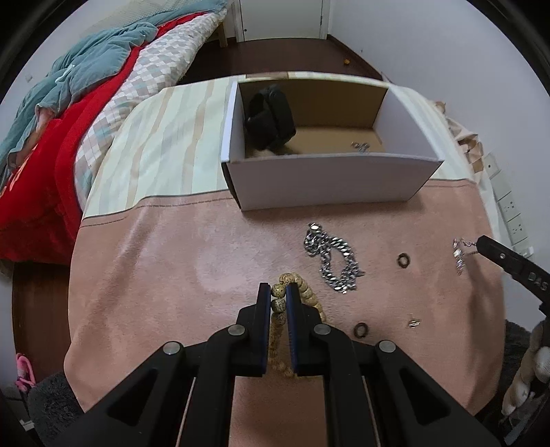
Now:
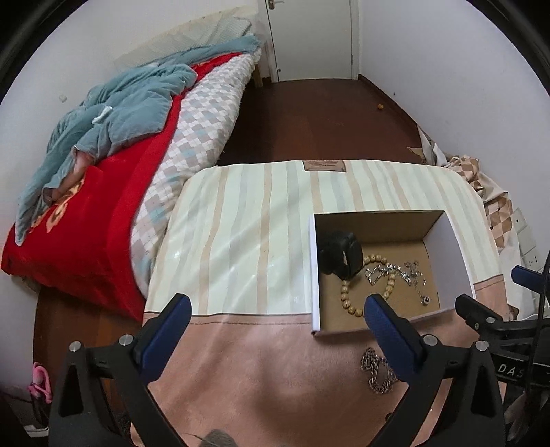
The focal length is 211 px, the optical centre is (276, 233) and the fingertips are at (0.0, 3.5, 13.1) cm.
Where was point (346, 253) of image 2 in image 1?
[268, 102]
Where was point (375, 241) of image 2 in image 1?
[316, 123]
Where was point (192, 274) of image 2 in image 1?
[125, 173]
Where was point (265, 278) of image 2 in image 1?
[193, 159]
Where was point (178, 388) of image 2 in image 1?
[97, 294]
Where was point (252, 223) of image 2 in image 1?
[187, 119]
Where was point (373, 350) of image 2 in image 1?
[319, 226]
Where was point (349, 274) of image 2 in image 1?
[278, 134]
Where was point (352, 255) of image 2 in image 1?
[278, 110]
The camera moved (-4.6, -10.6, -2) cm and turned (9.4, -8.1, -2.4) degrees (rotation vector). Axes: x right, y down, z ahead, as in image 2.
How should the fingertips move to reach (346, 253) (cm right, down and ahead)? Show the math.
In image 1: (268, 102)
Lens distortion: too large to triangulate
Estimated depth ~ 19.5 cm
Right of the camera ~ 6.7 cm
Down from the camera ~ 1.9 cm
Offset = (right, down, depth) - fingertips = (6.7, 1.9, 19.5) - (0.0, 3.5, 13.1) = (6.7, -1.6, 6.4) cm
Between the fingers? no
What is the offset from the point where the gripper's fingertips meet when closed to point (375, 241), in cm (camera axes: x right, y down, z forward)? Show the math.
In image 1: (316, 123)
Lens distortion: too large to triangulate
Estimated depth ~ 25.9 cm
Right of the camera ~ 13.1 cm
Down from the camera ~ 1.1 cm
Offset = (right, down, depth) - fingertips = (13.1, 1.1, 25.9) - (0.0, 3.5, 13.1) = (13.1, -2.4, 12.8) cm
Between the fingers? no
